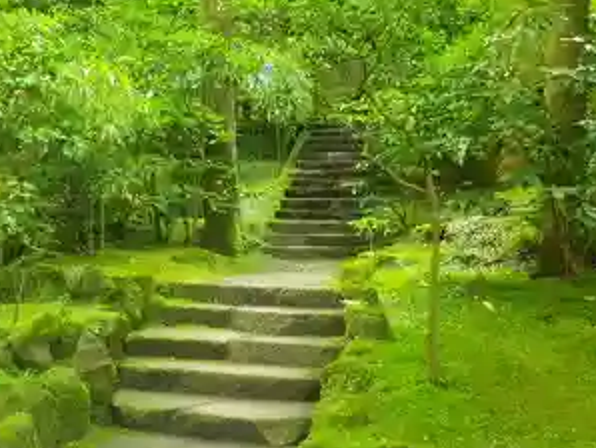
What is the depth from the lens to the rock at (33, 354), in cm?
639.1
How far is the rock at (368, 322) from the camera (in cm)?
674.6
